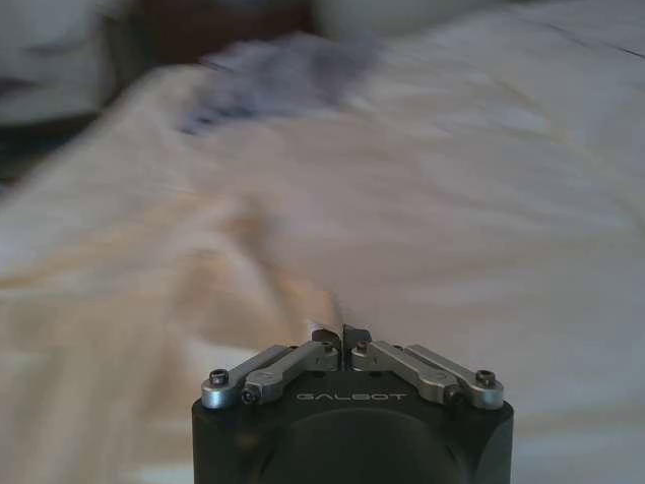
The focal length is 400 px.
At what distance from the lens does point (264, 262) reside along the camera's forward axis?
49.5 centimetres

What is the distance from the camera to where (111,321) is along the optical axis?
17.82 inches

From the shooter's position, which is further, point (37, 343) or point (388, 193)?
point (388, 193)

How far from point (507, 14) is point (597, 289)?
1.05 m

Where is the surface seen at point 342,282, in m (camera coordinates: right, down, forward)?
(0.023, 0.045, 0.447)

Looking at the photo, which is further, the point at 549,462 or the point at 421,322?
the point at 421,322

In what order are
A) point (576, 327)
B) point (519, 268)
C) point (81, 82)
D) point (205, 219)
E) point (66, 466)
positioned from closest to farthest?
point (66, 466) → point (576, 327) → point (519, 268) → point (205, 219) → point (81, 82)

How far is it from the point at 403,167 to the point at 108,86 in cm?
272.9

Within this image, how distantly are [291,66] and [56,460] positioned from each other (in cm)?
90.7

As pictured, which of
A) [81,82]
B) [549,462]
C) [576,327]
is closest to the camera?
[549,462]

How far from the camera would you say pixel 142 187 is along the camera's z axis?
28.48 inches

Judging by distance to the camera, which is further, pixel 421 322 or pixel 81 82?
pixel 81 82

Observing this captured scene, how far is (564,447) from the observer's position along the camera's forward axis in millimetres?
276

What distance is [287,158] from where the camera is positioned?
0.71 m

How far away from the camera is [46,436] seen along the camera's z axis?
0.34 m

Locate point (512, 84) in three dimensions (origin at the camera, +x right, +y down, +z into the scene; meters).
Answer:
(0.372, -0.307, 0.783)

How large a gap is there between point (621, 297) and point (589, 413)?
0.421 ft

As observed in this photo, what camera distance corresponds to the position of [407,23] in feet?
10.02

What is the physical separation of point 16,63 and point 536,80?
400.8cm

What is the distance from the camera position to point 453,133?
672 mm

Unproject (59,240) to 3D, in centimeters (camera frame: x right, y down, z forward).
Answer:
(-41.1, -0.2, 61.6)

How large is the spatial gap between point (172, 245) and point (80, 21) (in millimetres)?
3444

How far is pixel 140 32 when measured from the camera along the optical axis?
2.93 metres
